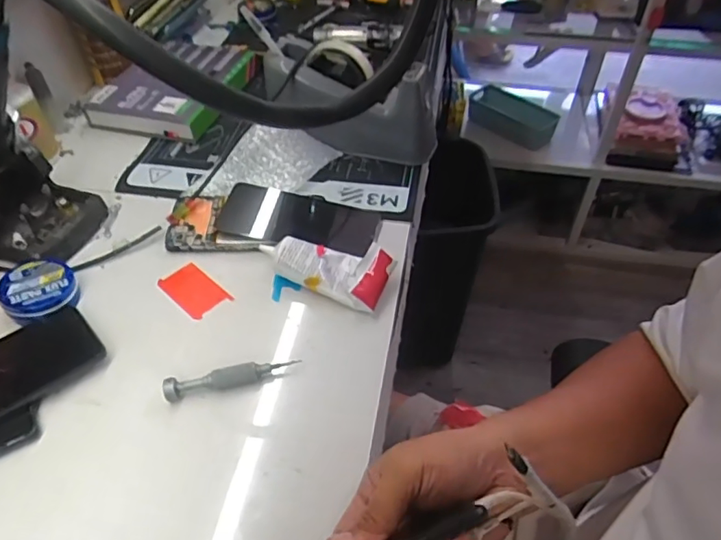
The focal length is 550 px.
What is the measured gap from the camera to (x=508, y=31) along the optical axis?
4.673ft

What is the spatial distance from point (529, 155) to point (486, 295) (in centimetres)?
38.8

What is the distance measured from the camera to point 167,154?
670 mm

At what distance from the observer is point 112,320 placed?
1.621ft

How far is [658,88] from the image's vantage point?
4.975 feet

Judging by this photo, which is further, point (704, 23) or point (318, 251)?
point (704, 23)

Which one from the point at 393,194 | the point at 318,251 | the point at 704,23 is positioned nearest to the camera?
the point at 318,251

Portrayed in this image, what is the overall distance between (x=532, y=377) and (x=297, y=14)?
94.7cm

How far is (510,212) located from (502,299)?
25.6cm

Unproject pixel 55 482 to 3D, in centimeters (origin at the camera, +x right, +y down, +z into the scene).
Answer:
(-22.1, 15.4, 40.0)

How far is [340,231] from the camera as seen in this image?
2.048 feet

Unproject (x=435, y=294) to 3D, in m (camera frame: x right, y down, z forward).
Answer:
(0.175, 0.057, 1.284)

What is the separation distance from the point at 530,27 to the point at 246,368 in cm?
133.6

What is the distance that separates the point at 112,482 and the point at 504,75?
2.30 m

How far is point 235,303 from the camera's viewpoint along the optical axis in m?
0.52

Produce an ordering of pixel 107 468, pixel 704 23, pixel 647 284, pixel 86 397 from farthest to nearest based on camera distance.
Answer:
1. pixel 647 284
2. pixel 704 23
3. pixel 86 397
4. pixel 107 468

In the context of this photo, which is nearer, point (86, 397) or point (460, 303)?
point (86, 397)

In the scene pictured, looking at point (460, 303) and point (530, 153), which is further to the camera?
point (530, 153)

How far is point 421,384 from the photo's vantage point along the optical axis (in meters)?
1.31

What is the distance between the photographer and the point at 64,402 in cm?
44.1

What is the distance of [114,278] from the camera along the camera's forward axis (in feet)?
1.74

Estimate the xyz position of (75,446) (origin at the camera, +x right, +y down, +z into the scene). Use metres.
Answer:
(-0.217, 0.135, 0.420)

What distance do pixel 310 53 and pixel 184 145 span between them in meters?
0.20
